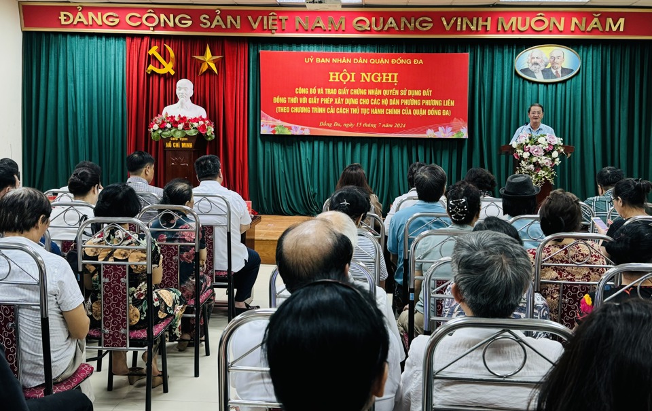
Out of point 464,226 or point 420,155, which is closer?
point 464,226

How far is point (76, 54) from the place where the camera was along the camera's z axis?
7.74 m

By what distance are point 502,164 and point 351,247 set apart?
242 inches

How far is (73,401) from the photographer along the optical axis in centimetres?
200

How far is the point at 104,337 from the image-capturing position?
2721 mm

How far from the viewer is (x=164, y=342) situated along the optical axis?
122 inches

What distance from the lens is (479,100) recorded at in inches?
293

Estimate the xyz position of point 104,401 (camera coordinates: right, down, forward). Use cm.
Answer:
(-107, 95, 302)

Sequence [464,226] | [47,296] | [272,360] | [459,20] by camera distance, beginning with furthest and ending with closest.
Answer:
[459,20]
[464,226]
[47,296]
[272,360]

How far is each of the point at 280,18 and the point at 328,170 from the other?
75.0 inches

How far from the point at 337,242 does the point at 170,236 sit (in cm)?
190

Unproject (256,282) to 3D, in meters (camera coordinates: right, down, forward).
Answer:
(-0.62, 0.68, 5.54)

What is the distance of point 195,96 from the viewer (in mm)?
7730

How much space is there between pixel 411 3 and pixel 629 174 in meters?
3.28

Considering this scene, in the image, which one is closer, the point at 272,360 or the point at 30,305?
the point at 272,360

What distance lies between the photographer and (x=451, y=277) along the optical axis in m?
2.59

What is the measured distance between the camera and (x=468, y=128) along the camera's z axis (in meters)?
7.52

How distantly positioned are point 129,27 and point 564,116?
17.5 ft

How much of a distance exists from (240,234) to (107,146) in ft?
14.3

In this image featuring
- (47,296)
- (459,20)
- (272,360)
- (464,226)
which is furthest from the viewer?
(459,20)

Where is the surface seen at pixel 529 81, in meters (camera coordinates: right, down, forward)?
(2.39, -1.46, 7.34)

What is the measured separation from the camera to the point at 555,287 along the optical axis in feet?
8.05
